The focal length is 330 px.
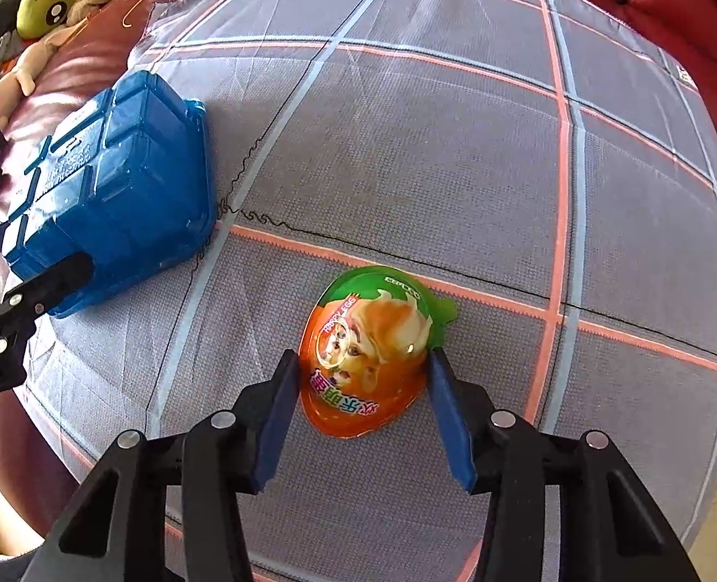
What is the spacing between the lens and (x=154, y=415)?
132 millimetres

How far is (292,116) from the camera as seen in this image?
16.8 centimetres

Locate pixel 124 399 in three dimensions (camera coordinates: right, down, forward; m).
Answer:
(-0.123, 0.059, 0.134)

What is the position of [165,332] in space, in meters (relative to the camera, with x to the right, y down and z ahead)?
(-0.095, 0.021, 0.142)

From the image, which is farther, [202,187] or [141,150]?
[202,187]

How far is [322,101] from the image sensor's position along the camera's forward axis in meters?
0.169

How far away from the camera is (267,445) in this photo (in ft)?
0.246

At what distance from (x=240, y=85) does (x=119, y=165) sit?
0.119 m

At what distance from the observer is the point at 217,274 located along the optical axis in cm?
14.7

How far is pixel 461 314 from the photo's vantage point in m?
0.135

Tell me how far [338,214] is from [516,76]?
16.0 cm

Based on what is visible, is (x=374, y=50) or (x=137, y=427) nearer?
(x=137, y=427)

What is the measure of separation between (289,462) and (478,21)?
1.070 ft

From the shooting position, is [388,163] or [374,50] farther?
[374,50]

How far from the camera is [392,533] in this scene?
0.370ft

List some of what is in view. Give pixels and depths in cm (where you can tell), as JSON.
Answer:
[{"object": "tray", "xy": [111, 182], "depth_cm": 10.0}, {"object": "black thread", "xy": [422, 263]}]

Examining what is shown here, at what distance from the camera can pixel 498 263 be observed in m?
0.139

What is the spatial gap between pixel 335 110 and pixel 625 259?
18.3cm
